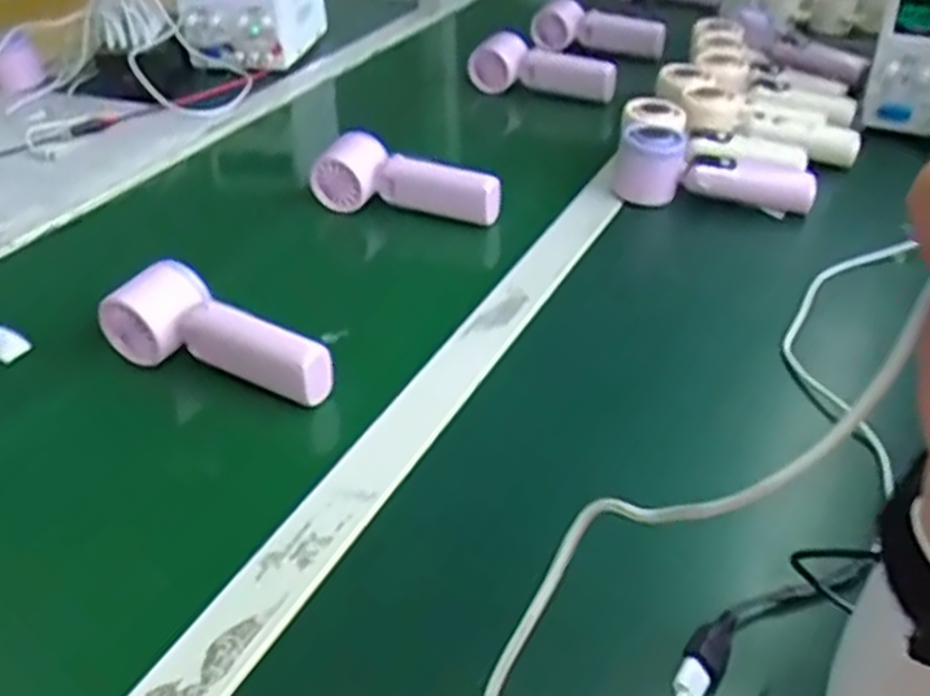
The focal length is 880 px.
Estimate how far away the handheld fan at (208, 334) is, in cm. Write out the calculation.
Endpoints: (116, 289), (316, 405)
Actual span ≈ 15.3 cm
Apparent span = sqrt((316 - 116)^2 + (405 - 289)^2) = 231 px
Distance from the camera = focal length * actual span / apparent span = 880 * 15.3 / 231 = 58.3 cm
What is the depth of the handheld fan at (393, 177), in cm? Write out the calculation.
Endpoints: (311, 168), (501, 186)
Actual span ≈ 16.9 cm
Apparent span = sqrt((501 - 311)^2 + (186 - 168)^2) = 191 px
Distance from the camera = focal length * actual span / apparent span = 880 * 16.9 / 191 = 77.9 cm
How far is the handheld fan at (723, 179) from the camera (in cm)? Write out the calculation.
Endpoints: (616, 159), (816, 193)
Actual span ≈ 18.1 cm
Apparent span = sqrt((816 - 616)^2 + (193 - 159)^2) = 203 px
Distance from the camera = focal length * actual span / apparent span = 880 * 18.1 / 203 = 78.5 cm
